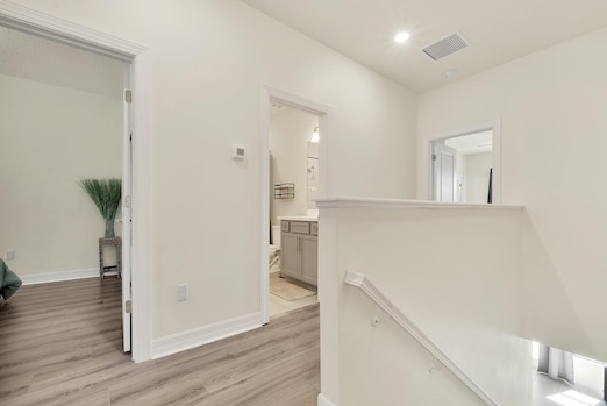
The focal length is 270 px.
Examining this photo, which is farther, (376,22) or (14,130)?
(14,130)

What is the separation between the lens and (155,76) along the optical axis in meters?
1.94

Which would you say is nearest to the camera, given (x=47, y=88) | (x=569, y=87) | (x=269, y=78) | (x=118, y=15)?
(x=118, y=15)

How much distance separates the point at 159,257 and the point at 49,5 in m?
1.66

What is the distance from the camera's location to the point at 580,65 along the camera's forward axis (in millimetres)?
3073

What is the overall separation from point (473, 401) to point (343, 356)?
1.71 m

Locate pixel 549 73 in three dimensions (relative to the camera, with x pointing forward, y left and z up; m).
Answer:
(3.27, -2.76, 1.44)

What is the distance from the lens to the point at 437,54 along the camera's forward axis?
3345 millimetres

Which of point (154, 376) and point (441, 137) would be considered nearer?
point (154, 376)

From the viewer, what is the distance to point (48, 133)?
12.2 feet

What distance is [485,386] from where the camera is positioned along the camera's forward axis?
2717mm

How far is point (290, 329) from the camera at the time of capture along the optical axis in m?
2.31

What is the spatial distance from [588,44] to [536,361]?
5309 mm

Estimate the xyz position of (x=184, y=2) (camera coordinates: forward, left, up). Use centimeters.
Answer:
(209, 92, 152)

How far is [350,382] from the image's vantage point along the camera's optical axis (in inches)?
53.8

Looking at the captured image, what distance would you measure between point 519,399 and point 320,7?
4.89m

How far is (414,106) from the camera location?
14.3 feet

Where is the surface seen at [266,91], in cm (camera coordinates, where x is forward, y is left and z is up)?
(252, 35, 101)

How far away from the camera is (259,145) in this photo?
8.03ft

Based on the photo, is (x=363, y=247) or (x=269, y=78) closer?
(x=363, y=247)

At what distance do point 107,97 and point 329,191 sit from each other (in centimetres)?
385

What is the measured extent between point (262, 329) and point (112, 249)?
10.2 feet

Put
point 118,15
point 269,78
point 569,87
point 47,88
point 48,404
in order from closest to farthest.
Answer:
point 48,404 < point 118,15 < point 269,78 < point 569,87 < point 47,88
